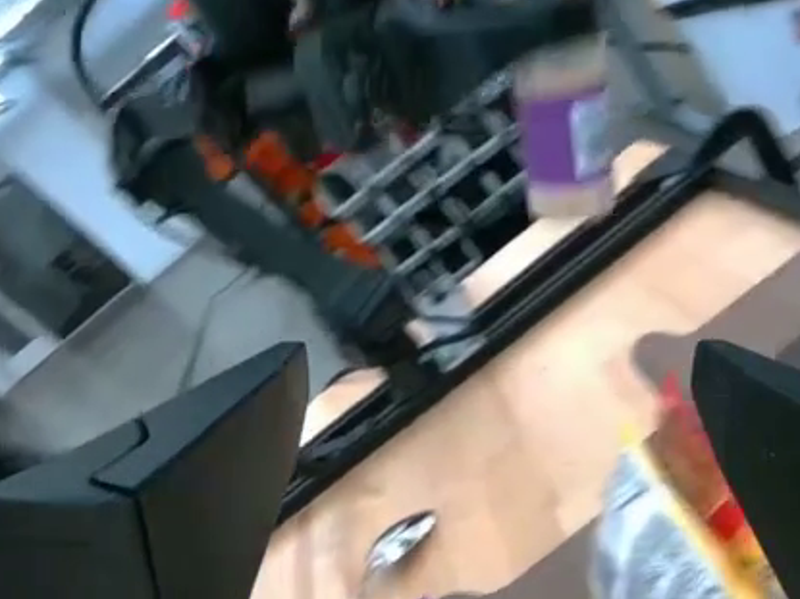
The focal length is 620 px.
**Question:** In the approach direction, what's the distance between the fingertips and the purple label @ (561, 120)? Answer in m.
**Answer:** 0.212 meters.

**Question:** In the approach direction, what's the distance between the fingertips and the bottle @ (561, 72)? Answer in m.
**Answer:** 0.210 meters.

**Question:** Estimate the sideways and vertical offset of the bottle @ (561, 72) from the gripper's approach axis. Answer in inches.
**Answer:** Right 1.8 inches, up 1.4 inches.

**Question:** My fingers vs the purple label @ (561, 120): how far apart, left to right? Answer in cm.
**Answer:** Right 4.9 centimeters.

